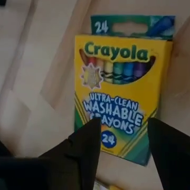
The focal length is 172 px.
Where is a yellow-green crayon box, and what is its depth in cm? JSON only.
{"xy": [119, 89], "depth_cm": 12.9}
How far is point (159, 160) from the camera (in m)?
0.09
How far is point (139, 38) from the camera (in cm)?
11.3
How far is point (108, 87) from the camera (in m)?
0.13
